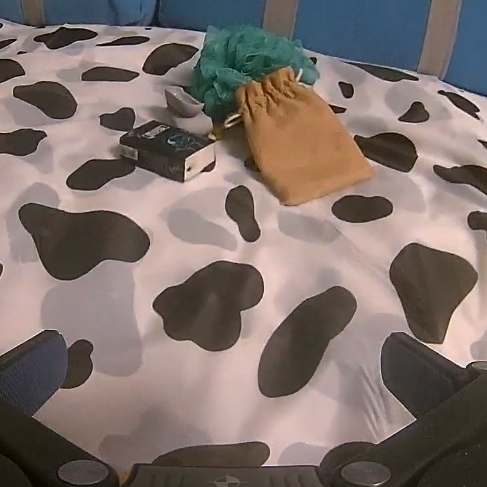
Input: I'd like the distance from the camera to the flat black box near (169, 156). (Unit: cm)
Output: I'd say 39.8 centimetres.
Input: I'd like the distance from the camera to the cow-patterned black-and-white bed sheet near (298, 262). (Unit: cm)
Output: I'd say 33.8 centimetres.
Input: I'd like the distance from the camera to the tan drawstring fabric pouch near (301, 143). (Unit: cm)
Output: I'd say 41.7 centimetres.
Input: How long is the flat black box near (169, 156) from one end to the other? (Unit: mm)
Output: It's 85 millimetres long.
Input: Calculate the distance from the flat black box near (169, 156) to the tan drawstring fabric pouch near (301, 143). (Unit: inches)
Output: About 4.5 inches, straight-line.
